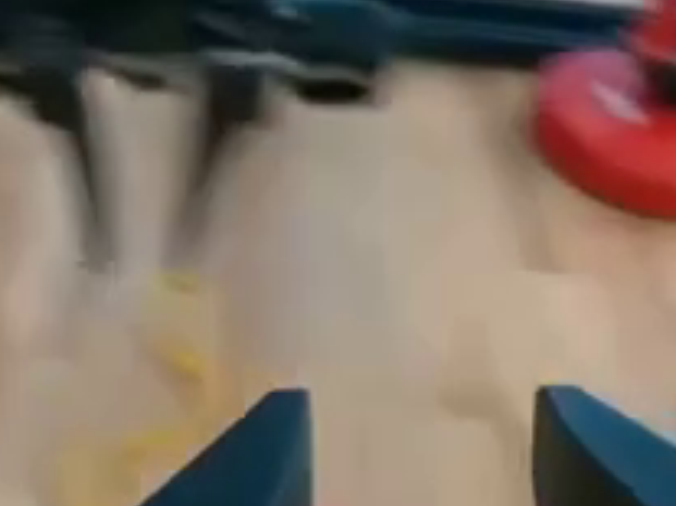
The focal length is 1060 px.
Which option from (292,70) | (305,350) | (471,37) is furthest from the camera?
(471,37)

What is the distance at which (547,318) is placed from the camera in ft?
1.63

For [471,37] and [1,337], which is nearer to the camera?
[1,337]

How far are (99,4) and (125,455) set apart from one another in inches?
6.50

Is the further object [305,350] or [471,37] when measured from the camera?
[471,37]

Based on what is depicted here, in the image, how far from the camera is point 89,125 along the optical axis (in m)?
0.39

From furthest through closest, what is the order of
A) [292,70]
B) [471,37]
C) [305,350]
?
[471,37]
[305,350]
[292,70]

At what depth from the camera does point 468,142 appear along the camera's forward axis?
0.60 metres

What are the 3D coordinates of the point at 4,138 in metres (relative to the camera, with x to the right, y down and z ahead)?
(-0.169, -0.058, 0.541)

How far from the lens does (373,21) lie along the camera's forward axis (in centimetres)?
39.3

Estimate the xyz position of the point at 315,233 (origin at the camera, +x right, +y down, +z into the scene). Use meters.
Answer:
(-0.011, -0.010, 0.520)

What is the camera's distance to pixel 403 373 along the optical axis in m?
0.46

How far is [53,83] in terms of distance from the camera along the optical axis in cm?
37.9

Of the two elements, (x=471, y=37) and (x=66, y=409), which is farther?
(x=471, y=37)

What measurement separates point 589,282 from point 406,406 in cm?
13.4

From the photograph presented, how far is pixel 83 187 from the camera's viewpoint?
1.302 ft

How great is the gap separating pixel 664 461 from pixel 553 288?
1.428ft

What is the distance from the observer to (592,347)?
19.13 inches

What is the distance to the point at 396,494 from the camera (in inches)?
15.92

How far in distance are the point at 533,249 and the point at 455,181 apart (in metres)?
0.06

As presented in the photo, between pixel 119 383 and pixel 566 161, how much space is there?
0.941 ft

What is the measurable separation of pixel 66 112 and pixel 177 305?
11.3cm

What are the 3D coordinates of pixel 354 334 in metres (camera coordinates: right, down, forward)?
(0.007, 0.036, 0.470)
